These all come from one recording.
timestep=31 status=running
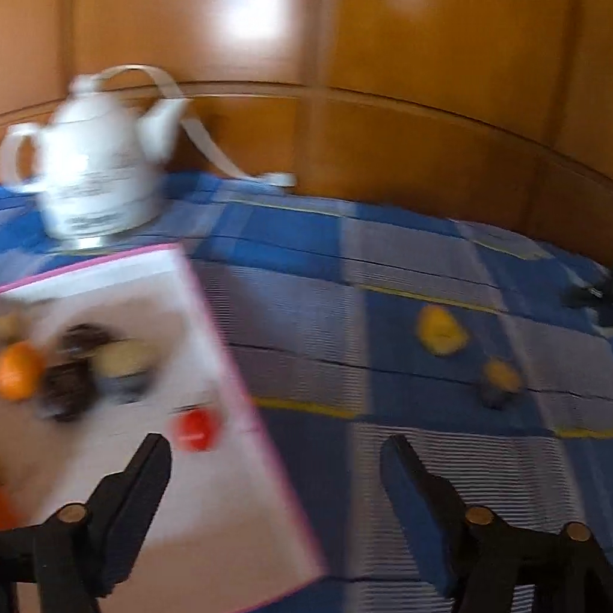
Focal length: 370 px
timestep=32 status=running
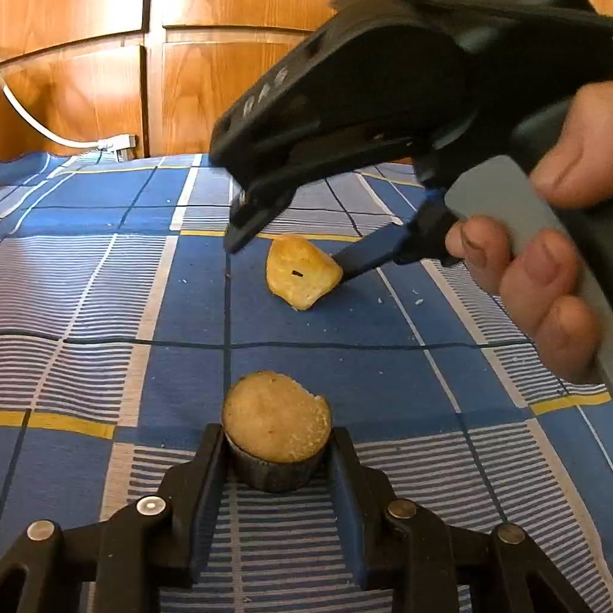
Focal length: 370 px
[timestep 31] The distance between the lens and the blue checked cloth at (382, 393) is 10.1 inches.
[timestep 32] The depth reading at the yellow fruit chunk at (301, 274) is 7.0 inches.
